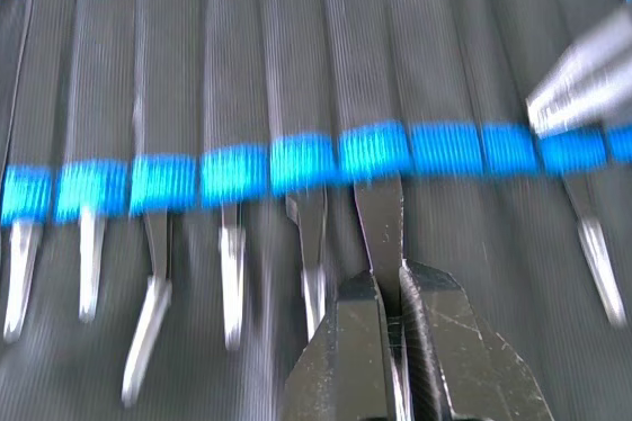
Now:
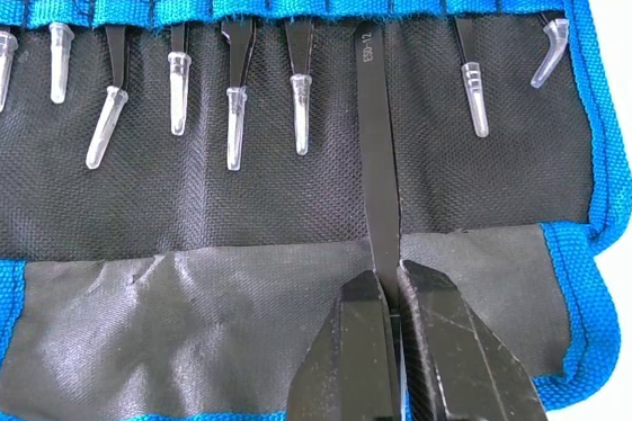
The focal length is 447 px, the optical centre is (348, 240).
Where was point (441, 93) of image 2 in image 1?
[554, 267]
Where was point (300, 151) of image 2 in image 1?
hidden
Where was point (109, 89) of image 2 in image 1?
[150, 284]
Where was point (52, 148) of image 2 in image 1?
[80, 362]
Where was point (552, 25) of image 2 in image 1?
out of view
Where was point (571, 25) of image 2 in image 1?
out of view
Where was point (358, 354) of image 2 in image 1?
on the gripper
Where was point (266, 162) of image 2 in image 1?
hidden
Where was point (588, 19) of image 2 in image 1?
out of view
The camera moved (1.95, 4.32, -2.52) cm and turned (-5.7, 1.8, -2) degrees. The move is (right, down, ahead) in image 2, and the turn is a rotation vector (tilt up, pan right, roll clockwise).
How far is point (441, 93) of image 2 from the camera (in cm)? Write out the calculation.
Same point in image 1: (554, 267)
Lens distortion: small
With the camera's turn undone = (554, 267) rotated by (5.7, -1.8, 2) degrees = (537, 229)
Shift in y = 229 - 93 = 136 px
Pixels from centre = 229 - 240 = -11 px
Depth = (focal length * move down - pixels from centre * move ahead) / shift = (447 * 4.32 - (-11) * (-2.52)) / 136 = (1931.04 - 27.72) / 136 = 1903.32 / 136 = 14.0 cm
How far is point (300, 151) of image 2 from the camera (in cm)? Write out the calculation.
Same point in image 1: hidden, so can't triangulate
Estimated depth ≈ 13.1 cm
